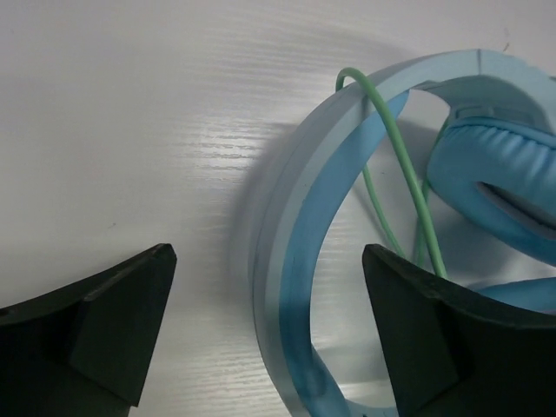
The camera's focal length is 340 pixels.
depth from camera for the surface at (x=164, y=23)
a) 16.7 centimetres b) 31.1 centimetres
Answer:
a)
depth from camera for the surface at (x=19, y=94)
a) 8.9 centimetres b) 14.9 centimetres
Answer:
b)
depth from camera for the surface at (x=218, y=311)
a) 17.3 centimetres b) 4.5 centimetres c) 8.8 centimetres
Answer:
a)
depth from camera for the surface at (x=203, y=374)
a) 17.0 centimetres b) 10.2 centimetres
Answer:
a)
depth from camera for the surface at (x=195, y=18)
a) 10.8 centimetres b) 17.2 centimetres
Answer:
b)
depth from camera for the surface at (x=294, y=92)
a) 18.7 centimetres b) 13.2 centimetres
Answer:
a)
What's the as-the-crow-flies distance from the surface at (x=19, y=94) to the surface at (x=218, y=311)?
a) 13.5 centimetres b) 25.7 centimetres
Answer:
a)
